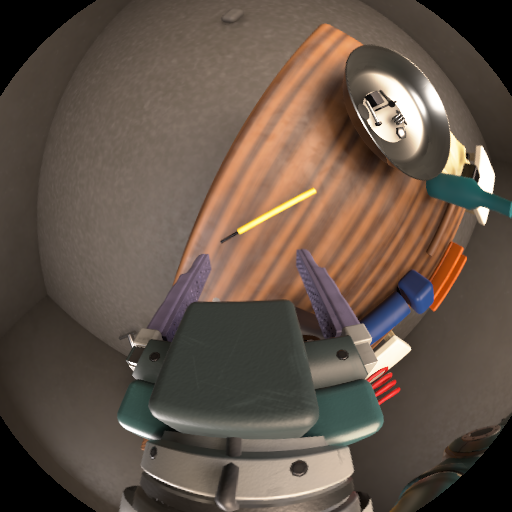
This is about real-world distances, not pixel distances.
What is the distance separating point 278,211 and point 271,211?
1.2cm

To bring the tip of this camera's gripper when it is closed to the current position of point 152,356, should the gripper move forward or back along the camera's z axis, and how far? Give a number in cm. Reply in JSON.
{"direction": "back", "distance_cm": 11.6}

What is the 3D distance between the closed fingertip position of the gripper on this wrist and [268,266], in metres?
0.202

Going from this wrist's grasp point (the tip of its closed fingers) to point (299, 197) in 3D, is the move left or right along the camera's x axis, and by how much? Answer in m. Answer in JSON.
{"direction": "right", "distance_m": 0.080}

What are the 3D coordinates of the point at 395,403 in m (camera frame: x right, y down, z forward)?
(1.672, 1.768, 1.187)

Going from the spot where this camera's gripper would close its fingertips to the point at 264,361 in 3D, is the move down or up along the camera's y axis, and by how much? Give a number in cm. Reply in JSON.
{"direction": "down", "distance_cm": 1.7}

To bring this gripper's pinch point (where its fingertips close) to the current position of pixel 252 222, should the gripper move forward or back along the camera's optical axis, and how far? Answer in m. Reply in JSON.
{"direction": "forward", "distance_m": 0.153}

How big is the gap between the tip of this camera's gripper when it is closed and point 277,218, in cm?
18.2

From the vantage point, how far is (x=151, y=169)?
93.8 cm

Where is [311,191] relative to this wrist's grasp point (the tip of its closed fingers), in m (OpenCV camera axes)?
(0.102, -0.118, 0.131)

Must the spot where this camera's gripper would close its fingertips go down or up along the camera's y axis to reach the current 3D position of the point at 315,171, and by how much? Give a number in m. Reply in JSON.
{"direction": "up", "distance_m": 0.158}

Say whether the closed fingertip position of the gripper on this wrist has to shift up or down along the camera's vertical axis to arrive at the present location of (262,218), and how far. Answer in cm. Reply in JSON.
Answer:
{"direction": "up", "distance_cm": 7.0}

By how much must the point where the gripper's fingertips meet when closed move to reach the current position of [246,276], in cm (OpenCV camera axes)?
(-1.7, 3.9, 20.8)

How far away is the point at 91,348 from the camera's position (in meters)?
1.442

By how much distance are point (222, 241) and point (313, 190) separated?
0.630 feet

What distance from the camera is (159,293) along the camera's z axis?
129.4 centimetres

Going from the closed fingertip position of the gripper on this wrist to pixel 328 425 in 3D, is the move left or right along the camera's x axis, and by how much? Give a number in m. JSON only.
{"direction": "right", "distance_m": 0.022}

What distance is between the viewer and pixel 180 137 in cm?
87.1

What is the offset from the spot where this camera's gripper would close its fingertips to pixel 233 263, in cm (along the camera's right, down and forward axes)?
(-4.3, 1.2, 19.7)
